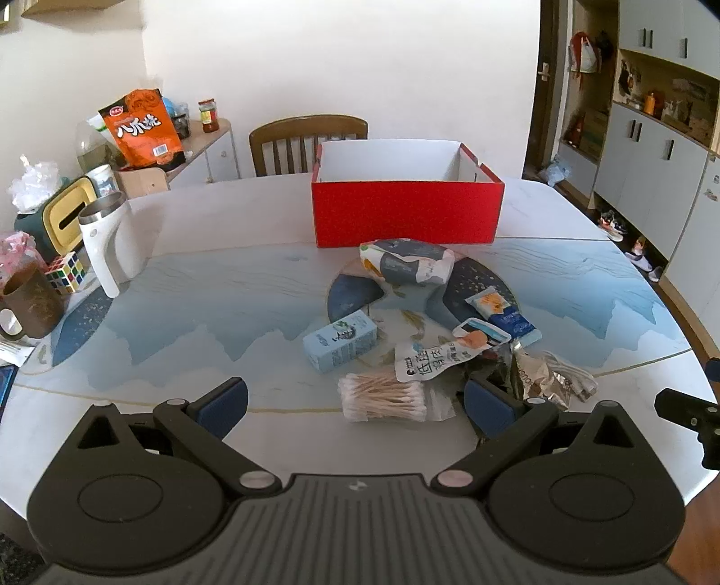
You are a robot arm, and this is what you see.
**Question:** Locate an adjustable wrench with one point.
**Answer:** Not in view

**Question:** I'm wondering how far pixel <161, 74> is from the red box at <407, 197>. Roughly is fine.
**Answer:** 131 cm

**Question:** table visible?
**Answer:** Yes

**Question:** Estimate the distance from the camera to the white snack pouch at <432, 359>. Roughly is fine.
**Answer:** 31 cm

**Question:** Please tell me the depth of pixel <471, 189> as seen from the camera. Roughly is fine.
**Answer:** 46 cm

